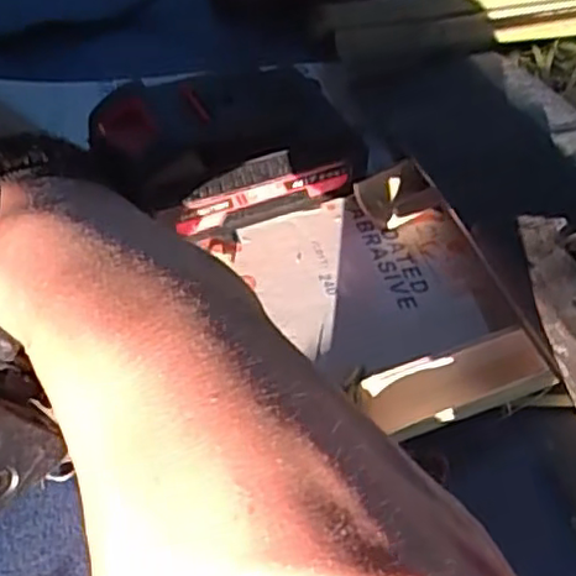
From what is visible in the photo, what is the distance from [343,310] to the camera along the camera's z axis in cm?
31.4

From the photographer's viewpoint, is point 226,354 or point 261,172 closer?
point 226,354

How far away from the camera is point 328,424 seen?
0.156 metres

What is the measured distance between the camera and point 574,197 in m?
0.324

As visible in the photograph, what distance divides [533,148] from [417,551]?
10.29 inches

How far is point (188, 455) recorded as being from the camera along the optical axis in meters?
0.144

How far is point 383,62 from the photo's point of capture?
43.8 centimetres

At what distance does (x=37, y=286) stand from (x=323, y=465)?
0.073 metres

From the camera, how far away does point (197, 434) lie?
146 millimetres

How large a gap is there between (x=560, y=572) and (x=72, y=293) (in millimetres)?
182

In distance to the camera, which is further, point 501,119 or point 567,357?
point 501,119

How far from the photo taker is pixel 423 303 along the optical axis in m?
0.321

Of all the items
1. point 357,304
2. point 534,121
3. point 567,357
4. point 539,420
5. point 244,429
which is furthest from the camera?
point 534,121

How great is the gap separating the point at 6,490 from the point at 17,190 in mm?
82

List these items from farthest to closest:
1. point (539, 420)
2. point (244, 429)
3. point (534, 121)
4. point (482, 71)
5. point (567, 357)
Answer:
point (482, 71) > point (534, 121) > point (539, 420) > point (567, 357) > point (244, 429)

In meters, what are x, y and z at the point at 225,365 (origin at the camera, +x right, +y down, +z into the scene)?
(-0.013, 0.016, 0.156)

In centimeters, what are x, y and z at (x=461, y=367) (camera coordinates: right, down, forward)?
(6.7, 3.1, 28.7)

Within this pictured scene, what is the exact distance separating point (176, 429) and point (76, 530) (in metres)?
0.117

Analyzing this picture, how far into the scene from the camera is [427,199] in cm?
34.8

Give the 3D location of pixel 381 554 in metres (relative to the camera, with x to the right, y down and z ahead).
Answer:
(0.017, 0.050, 0.139)

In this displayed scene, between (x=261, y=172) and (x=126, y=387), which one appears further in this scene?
(x=261, y=172)

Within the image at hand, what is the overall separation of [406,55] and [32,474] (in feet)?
1.088

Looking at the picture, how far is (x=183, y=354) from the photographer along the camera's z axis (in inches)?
6.10
